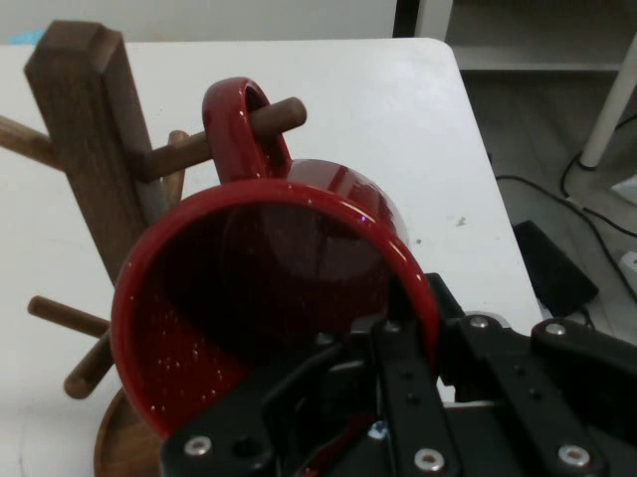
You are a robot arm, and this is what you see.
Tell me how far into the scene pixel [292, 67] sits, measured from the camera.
688 mm

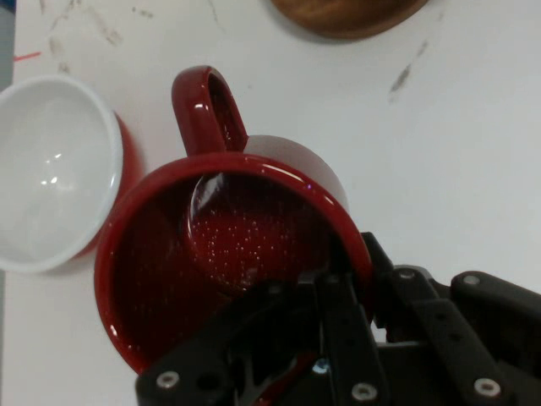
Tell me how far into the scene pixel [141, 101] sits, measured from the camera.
428 mm

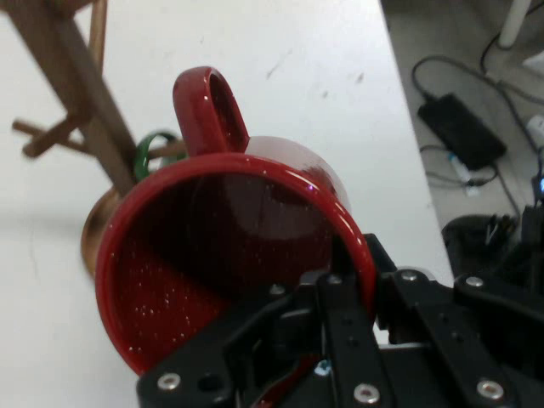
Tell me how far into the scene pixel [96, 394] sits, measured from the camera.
415 mm

